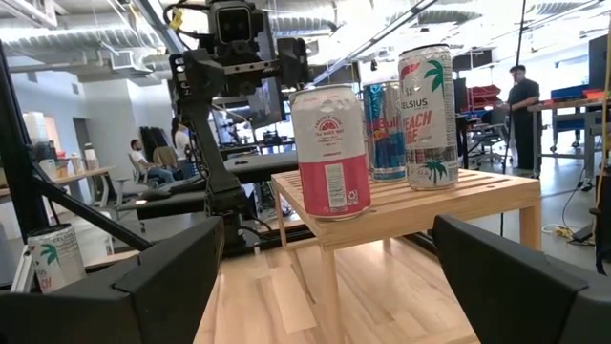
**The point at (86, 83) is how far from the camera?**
About 15.5 feet.

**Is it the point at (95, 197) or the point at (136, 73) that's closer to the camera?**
The point at (95, 197).

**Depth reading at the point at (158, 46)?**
About 13.8 feet.

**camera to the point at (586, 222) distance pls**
About 8.1 feet.

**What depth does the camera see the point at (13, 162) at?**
About 1.9 feet.

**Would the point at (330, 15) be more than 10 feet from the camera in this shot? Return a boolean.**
True

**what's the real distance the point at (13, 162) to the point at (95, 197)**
About 13.2 feet.

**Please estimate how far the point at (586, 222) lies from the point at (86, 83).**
About 20.8 feet.

